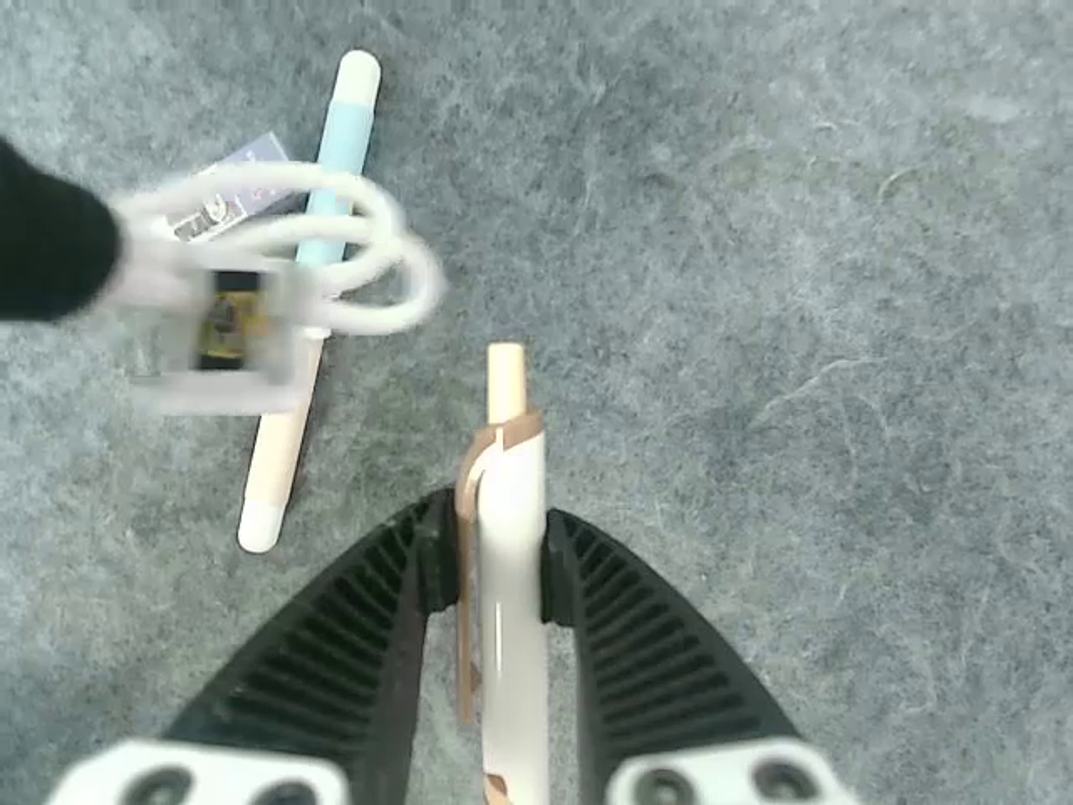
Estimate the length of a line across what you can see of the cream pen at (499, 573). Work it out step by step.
Real span ≈ 1.3 cm
Endpoints: (460, 574), (539, 573)
Span in the image = √((539 − 460)² + (574 − 573)²) = 79 px
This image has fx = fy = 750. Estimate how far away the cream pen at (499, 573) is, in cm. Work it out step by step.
Depth = focal length × real span ÷ span in the image = 750 × 1.3 ÷ 79 = 12.3 cm
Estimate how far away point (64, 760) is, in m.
0.226
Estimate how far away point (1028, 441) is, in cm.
23.5
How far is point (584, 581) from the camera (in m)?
0.115
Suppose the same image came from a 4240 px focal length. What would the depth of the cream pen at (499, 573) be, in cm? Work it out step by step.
Depth = focal length × real span ÷ span in the image = 4240 × 1.3 ÷ 79 = 69.8 cm
